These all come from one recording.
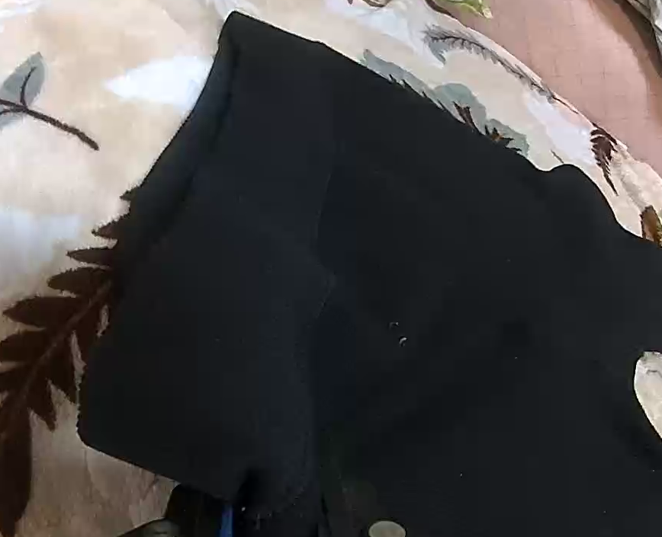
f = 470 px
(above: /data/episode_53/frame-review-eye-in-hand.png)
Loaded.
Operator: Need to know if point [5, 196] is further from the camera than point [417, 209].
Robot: No.
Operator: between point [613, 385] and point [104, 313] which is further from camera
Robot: Point [613, 385].
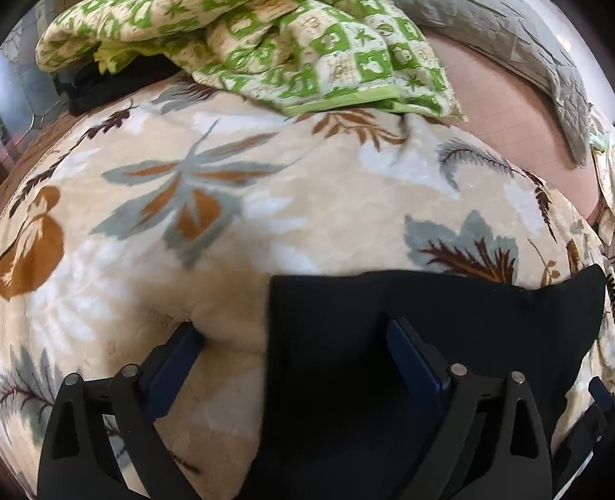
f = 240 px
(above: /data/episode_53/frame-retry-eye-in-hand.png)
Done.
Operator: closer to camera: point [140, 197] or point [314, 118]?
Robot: Point [140, 197].
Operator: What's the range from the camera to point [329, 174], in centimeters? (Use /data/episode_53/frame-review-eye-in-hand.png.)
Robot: About 19.0 cm.
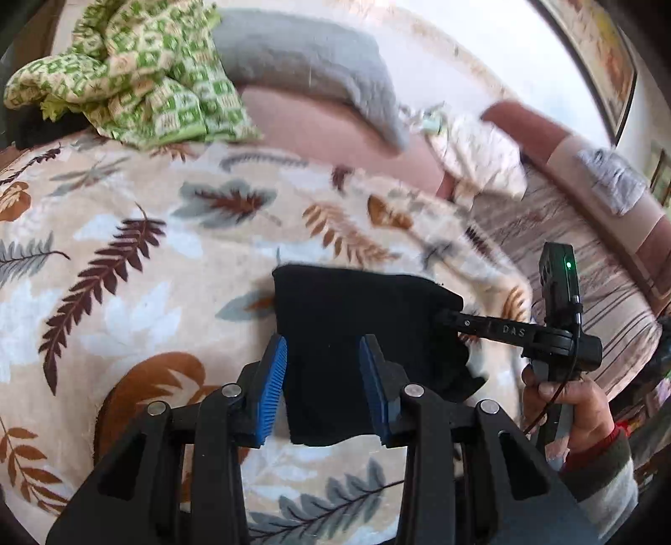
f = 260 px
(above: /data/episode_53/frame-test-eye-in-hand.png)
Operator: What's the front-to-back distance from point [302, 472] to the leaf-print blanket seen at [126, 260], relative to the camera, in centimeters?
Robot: About 5.6 cm.
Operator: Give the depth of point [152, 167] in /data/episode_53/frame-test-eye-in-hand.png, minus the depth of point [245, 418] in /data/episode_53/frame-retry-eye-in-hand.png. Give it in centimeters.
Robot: 23.7 cm.
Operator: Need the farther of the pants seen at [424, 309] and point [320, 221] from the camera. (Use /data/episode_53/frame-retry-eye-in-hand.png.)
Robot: Point [320, 221].
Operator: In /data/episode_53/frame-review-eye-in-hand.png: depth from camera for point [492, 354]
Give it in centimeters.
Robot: About 18.3 cm.
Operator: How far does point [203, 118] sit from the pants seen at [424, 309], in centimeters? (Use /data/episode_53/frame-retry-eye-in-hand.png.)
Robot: About 25.1 cm.
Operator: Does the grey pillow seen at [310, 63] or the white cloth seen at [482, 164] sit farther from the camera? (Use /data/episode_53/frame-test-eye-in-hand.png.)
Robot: The white cloth.
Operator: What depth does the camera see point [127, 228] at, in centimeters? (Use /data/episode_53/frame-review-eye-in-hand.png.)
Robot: About 14.2 cm.
